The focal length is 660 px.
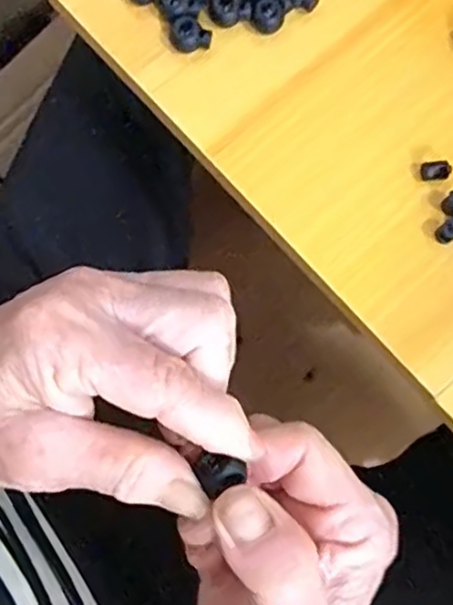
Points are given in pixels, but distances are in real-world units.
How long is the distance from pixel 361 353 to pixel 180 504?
148 mm

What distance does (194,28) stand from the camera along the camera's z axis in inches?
13.55

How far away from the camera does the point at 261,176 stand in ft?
1.110

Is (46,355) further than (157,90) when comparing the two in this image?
No

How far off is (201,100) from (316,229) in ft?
0.299

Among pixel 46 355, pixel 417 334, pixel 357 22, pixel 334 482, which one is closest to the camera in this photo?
pixel 46 355

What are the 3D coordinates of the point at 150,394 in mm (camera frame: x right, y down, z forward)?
(-23, 27, 199)

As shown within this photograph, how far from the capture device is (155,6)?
355 mm

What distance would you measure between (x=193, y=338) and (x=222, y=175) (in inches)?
5.98

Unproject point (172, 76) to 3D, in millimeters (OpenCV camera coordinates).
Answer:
(-29, -120, 349)

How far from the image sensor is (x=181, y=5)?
13.61 inches

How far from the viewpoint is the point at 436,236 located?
337 millimetres

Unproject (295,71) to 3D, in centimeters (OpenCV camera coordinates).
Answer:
(3.7, -12.2, 35.1)

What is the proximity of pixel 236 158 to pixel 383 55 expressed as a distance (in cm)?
9.9

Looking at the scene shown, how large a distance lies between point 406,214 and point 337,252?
0.042 m

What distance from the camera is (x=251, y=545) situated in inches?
7.85

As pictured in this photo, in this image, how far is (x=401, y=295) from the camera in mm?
329

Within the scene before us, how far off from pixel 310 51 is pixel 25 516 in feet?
0.898

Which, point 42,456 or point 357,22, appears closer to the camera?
point 42,456

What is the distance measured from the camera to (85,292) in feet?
0.673

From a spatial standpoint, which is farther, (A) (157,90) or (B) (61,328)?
(A) (157,90)

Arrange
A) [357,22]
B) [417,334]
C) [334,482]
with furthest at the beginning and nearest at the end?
[357,22], [417,334], [334,482]

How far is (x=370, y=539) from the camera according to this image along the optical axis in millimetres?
234
